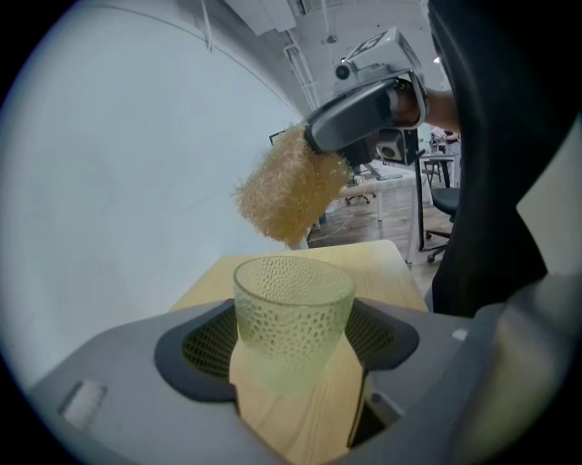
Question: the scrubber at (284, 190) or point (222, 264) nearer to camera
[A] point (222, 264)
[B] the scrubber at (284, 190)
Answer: [B] the scrubber at (284, 190)

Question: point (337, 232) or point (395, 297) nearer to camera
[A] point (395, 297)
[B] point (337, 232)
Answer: [A] point (395, 297)

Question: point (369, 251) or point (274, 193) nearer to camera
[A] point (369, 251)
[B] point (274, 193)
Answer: [B] point (274, 193)

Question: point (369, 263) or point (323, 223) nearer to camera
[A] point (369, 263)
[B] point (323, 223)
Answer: [A] point (369, 263)

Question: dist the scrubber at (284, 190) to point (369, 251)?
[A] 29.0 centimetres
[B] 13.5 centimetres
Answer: [A] 29.0 centimetres

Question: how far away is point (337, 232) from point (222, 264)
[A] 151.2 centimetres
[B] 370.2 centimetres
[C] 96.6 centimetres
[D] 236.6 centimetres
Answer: [A] 151.2 centimetres

